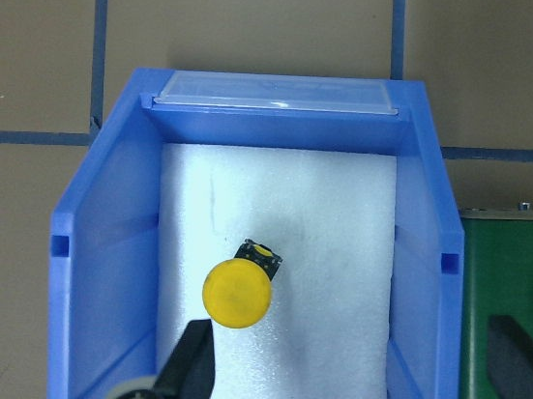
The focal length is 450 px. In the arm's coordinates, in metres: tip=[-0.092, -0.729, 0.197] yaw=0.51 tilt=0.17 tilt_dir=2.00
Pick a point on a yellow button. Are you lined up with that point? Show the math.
Yellow button: at (237, 287)
Spot straight below the gripper: (328, 261)
Error right in the image ~ -0.054 m
Error up in the image ~ -0.002 m
Image right, in the arm's axes = (cos(yaw), sin(yaw)) = (cos(0.51), sin(0.51)) = (0.873, 0.488)
Image up, in the arm's axes = (-sin(yaw), cos(yaw)) = (-0.488, 0.873)
Move = error right * image right + error up * image up = -0.054 * (0.873, 0.488) + (-0.002) * (-0.488, 0.873) = (-0.046, -0.028) m
Target = tip + move = (-0.092, -0.729) + (-0.046, -0.028) = (-0.138, -0.757) m
Distance to move = sqrt((-0.046)**2 + (-0.028)**2) = 0.054 m
Lined up (within 0.02 m)? 0.054 >= 0.02, so no
